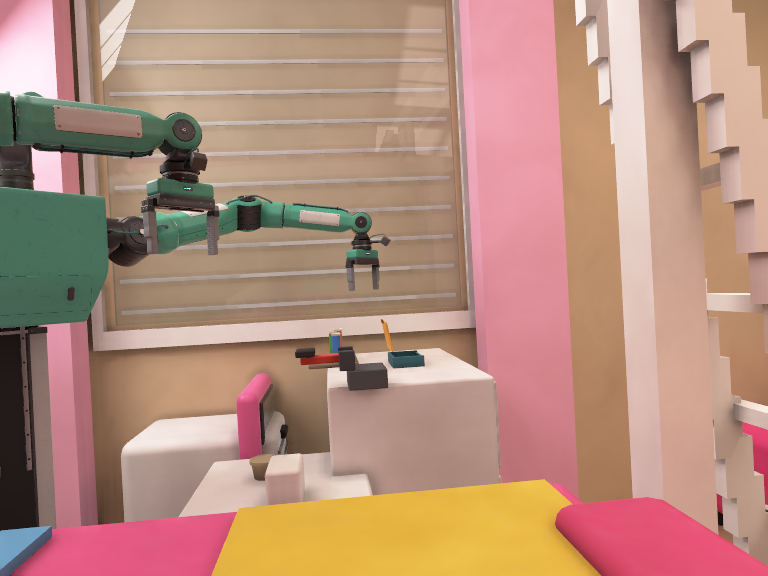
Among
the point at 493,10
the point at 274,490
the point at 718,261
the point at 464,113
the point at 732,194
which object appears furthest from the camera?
the point at 718,261

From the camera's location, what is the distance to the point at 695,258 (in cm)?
85.2

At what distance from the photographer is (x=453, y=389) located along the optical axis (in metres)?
1.417

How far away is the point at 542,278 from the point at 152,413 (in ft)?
5.201

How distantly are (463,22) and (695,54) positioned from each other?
143.3 cm

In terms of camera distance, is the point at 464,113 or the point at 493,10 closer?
the point at 493,10

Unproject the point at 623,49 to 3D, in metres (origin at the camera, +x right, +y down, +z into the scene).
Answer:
(0.401, -0.400, 0.891)

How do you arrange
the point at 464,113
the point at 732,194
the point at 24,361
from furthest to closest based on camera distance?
the point at 464,113, the point at 24,361, the point at 732,194

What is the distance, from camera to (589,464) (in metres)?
2.242

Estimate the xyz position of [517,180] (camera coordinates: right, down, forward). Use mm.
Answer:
(503, -405, 2005)

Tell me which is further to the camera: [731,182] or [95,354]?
[95,354]

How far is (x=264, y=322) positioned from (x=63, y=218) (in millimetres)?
957

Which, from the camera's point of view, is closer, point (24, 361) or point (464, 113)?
point (24, 361)

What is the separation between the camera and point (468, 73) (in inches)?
80.18

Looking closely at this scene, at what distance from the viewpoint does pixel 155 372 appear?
2.058 meters

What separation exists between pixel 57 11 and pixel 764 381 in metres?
3.166

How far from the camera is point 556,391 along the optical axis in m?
2.019

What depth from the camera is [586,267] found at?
88.27 inches

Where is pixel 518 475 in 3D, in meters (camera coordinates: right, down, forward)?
(0.507, 0.706, 2.003)

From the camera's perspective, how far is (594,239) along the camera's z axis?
2.246m

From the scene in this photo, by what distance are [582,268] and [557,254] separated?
286 millimetres

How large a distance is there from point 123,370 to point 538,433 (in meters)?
1.605

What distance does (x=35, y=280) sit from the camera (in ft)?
3.819
